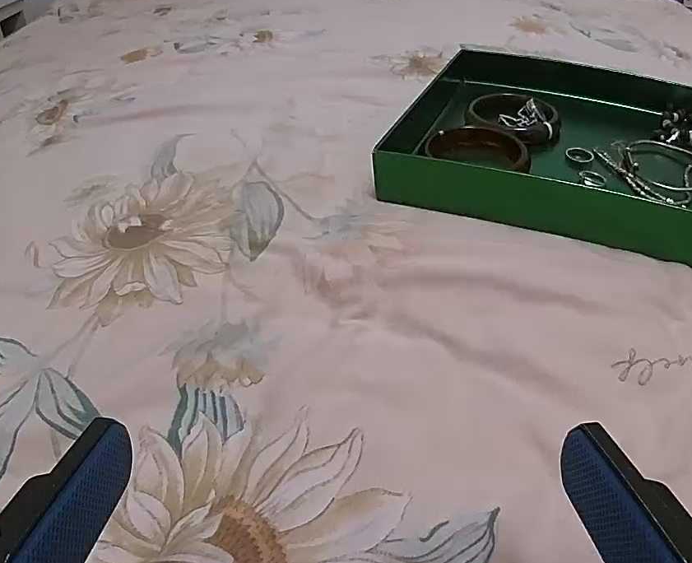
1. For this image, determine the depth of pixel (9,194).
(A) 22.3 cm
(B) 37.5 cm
B
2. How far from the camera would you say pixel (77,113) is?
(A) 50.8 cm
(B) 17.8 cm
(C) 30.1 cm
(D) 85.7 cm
A
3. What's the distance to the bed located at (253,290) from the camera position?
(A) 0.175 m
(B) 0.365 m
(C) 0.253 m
C
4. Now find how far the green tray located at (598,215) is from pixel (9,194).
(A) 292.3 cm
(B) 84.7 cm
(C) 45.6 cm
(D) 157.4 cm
C
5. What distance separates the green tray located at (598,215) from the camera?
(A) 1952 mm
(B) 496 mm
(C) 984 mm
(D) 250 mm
D
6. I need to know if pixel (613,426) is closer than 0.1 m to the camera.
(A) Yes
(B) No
B
